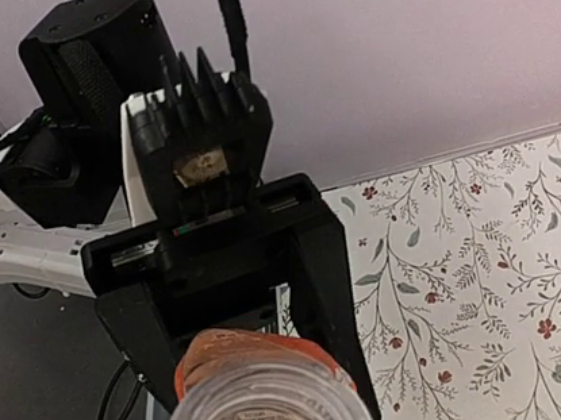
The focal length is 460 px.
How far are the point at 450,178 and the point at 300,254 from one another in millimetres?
388

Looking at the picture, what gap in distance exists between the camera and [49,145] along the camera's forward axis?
0.248 metres

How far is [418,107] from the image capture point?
53.0cm

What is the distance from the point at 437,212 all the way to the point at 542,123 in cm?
23.3

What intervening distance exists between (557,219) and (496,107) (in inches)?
6.93

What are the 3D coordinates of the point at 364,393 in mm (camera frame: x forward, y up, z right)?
(157, -67, 31)

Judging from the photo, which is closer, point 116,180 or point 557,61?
point 116,180

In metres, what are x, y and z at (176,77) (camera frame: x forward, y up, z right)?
(0.115, 0.035, -0.027)

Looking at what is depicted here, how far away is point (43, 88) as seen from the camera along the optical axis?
205 mm

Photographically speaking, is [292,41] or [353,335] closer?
[353,335]

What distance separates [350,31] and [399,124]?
5.59 inches

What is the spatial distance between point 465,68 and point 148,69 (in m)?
0.423

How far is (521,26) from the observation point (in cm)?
45.0

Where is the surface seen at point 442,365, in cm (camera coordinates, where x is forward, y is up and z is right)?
(37.8, -13.9, 14.4)

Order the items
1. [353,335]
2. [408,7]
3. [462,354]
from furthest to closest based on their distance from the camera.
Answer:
[408,7] → [462,354] → [353,335]

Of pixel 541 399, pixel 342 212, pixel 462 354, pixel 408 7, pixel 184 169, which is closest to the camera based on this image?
pixel 184 169

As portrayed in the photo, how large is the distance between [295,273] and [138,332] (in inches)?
2.54

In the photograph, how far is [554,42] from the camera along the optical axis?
46.6 centimetres

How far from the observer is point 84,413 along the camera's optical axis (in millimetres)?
438

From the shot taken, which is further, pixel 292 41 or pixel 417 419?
pixel 292 41

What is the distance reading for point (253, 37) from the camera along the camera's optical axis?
1.490 feet

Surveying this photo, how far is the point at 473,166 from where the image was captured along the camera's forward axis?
50.6 cm

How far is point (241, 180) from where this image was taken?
0.148 metres
